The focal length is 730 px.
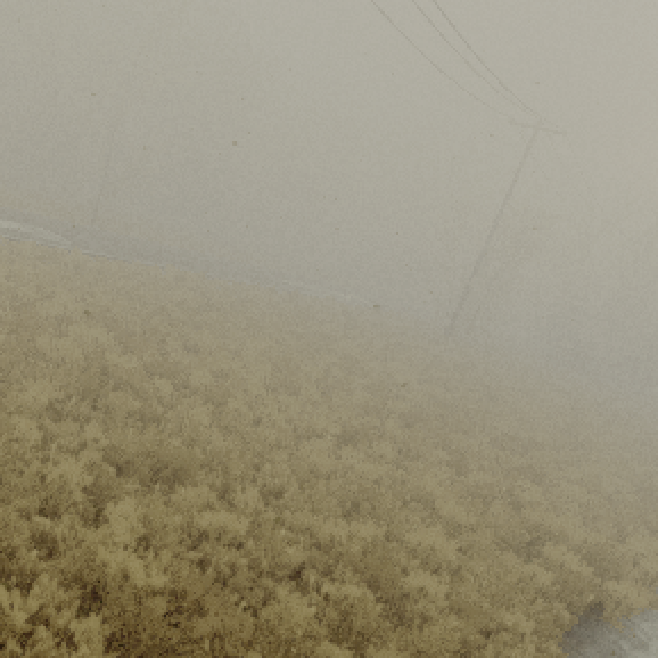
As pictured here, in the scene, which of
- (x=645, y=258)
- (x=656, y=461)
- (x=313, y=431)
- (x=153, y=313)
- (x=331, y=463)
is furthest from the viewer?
(x=645, y=258)

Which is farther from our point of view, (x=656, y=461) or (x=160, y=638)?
(x=656, y=461)

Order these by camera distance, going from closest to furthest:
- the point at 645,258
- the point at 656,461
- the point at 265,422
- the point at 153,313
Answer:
the point at 265,422
the point at 153,313
the point at 656,461
the point at 645,258

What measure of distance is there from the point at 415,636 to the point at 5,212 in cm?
2574

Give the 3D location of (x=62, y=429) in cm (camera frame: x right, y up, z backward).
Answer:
(-339, -128, -873)

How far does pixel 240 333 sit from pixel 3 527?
46.3 feet

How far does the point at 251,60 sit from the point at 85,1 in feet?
45.6

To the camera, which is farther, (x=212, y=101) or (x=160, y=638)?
(x=212, y=101)

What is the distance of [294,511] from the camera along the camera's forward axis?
956 cm

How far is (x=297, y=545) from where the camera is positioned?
8.20 meters

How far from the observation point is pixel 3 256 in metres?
17.3

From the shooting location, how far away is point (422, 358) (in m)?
29.2

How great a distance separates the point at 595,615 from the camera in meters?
10.9

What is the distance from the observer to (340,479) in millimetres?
11686

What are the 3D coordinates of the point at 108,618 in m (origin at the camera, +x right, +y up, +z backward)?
(-1.87, -2.46, -5.77)

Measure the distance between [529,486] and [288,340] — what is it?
32.8 feet

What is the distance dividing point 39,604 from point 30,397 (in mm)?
4166

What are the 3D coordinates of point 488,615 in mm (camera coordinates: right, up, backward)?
(1749, -3317, -8658)

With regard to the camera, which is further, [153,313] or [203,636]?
[153,313]

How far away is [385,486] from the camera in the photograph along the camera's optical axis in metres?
11.6

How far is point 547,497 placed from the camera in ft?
50.0
